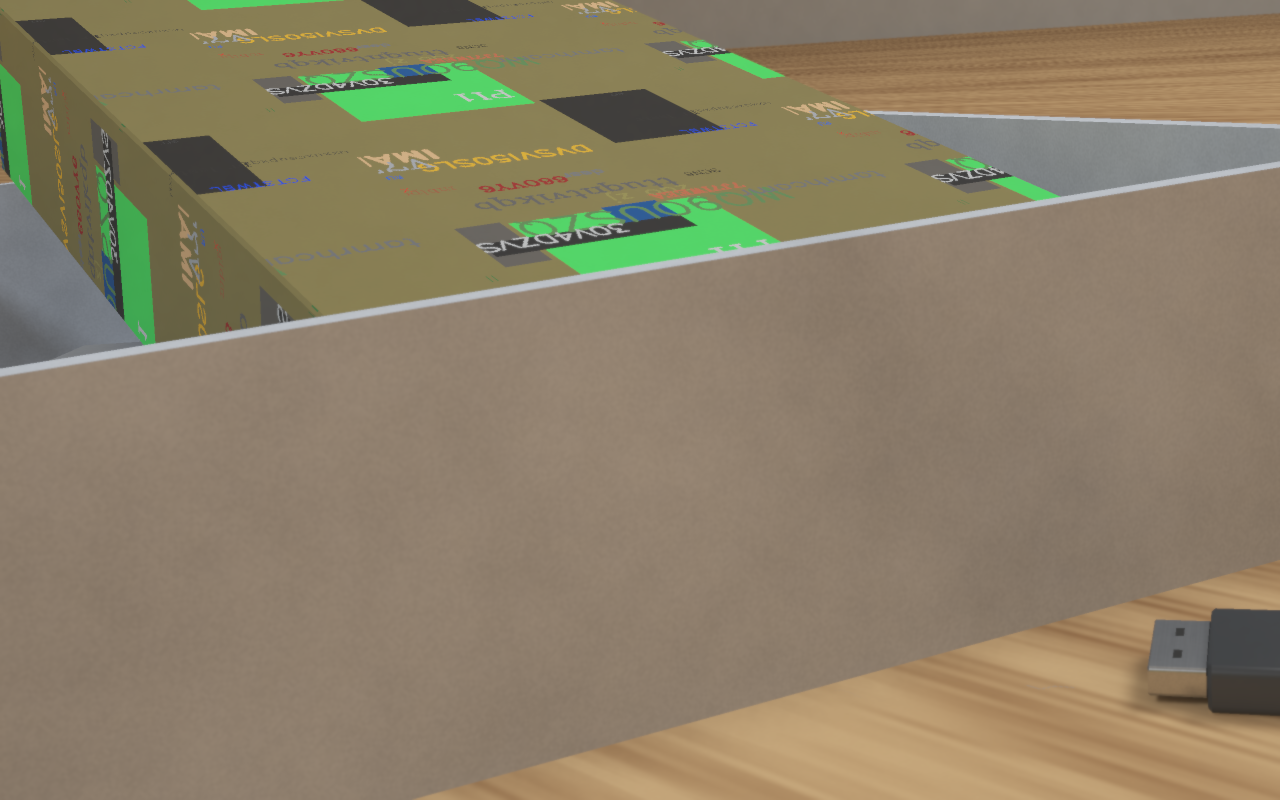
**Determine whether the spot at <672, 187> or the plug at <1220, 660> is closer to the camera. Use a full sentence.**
Of the spot at <672, 187> and the plug at <1220, 660>, the camera is closer to the plug at <1220, 660>.

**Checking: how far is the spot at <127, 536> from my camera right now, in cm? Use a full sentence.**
Relative to the camera, the spot at <127, 536> sits at a depth of 23.6 cm.

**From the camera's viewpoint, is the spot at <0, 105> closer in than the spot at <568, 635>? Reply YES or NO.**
NO

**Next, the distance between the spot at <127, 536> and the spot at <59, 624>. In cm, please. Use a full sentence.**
As the crow flies, the spot at <127, 536> to the spot at <59, 624> is 1.5 cm.

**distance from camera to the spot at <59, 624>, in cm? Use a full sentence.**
Measured from the camera, the spot at <59, 624> is 23.4 cm away.

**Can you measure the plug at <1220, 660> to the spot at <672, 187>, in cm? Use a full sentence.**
The direct distance between the plug at <1220, 660> and the spot at <672, 187> works out to 17.7 cm.

